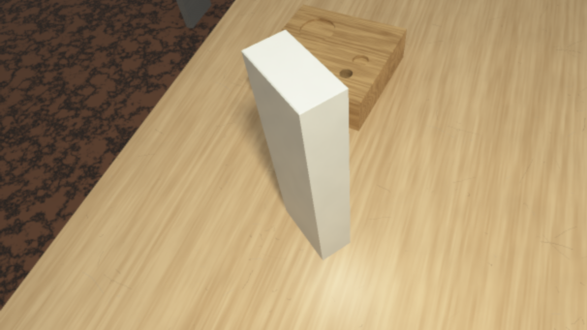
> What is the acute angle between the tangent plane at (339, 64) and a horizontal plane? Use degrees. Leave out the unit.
1
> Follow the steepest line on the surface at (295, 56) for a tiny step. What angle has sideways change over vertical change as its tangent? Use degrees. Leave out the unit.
90
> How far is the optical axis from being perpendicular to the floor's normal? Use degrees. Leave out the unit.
53
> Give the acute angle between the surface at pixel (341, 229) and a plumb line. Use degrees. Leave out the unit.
0
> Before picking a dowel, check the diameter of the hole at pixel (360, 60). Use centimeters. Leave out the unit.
2
